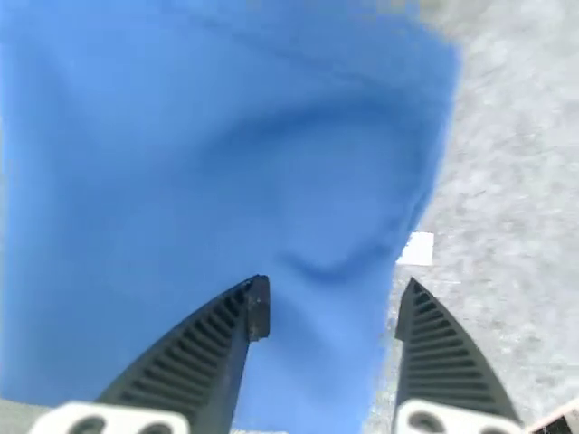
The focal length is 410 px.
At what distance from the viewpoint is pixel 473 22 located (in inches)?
7.10

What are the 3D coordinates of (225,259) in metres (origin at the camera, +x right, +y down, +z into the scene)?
(-0.031, 0.018, 0.175)

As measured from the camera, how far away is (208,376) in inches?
3.51

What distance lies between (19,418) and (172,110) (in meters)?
0.162

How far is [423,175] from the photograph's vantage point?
0.191 m

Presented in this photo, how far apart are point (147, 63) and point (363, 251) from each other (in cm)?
12.1

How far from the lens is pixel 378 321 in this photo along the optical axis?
19.9 centimetres

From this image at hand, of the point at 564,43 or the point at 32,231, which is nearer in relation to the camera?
the point at 32,231

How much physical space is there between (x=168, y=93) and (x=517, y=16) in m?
0.157

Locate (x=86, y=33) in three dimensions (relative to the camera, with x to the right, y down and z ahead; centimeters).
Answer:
(-8.1, -7.0, 15.6)

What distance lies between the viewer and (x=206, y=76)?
165mm

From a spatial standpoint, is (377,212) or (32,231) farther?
(377,212)

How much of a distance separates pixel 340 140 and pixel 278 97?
0.108 feet

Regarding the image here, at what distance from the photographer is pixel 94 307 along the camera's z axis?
0.165 m

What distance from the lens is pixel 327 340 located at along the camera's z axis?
18.8 cm

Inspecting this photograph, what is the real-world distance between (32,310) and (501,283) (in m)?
0.214

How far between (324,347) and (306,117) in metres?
0.104

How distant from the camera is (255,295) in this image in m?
0.121

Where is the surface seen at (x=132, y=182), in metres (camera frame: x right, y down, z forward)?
(-0.067, -0.014, 0.165)

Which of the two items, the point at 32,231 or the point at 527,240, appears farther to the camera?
the point at 527,240

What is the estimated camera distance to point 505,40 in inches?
7.25
